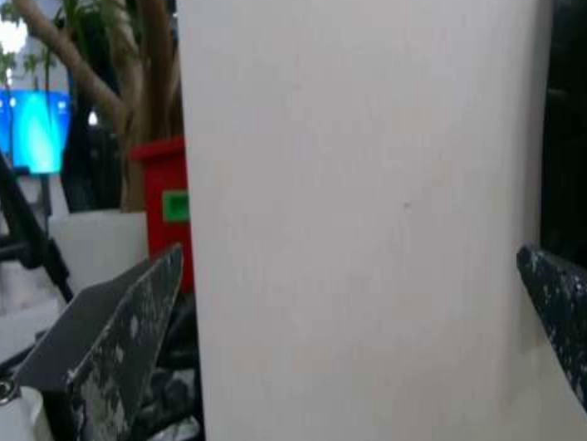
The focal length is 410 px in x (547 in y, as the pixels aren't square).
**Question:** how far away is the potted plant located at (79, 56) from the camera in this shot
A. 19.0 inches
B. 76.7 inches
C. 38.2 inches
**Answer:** C. 38.2 inches

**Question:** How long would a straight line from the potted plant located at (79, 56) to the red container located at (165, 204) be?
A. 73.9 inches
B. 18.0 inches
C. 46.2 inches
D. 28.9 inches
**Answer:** B. 18.0 inches

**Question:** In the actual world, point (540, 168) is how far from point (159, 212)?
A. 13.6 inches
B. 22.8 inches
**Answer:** B. 22.8 inches

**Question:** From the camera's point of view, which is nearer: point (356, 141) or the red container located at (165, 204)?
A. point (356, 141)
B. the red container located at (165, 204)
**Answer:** A. point (356, 141)

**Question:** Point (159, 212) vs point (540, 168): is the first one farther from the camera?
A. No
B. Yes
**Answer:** B. Yes

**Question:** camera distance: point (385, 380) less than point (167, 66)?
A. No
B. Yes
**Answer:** B. Yes

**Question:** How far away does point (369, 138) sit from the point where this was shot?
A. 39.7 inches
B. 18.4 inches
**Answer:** B. 18.4 inches

